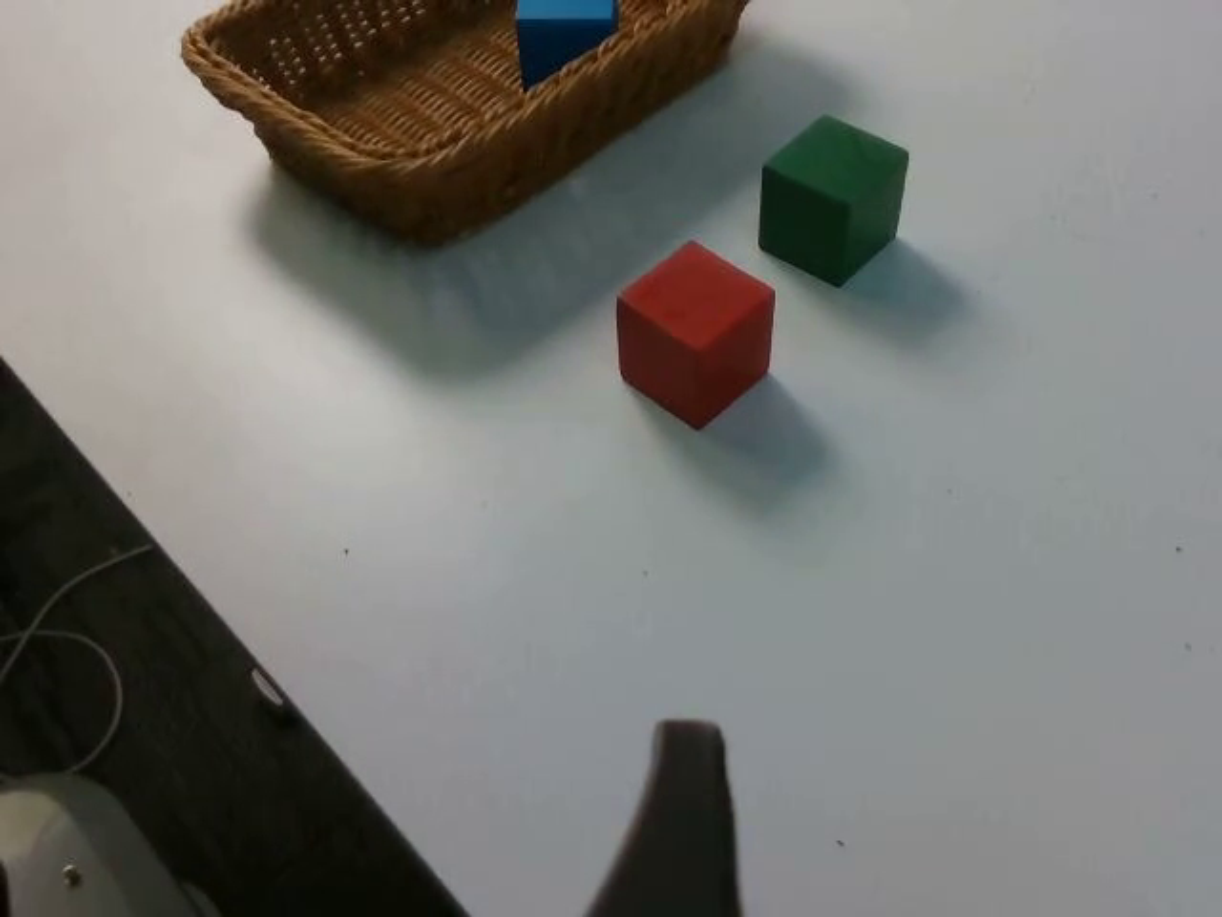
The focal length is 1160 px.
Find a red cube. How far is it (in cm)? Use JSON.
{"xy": [695, 331], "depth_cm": 48.1}
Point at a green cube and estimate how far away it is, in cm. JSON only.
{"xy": [833, 197], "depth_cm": 53.0}
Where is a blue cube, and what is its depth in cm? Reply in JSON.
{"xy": [562, 35], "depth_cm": 61.1}
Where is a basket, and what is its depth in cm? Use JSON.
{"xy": [440, 151], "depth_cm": 53.0}
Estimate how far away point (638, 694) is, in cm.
43.4
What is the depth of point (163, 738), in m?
1.30
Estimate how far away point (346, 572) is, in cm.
47.5
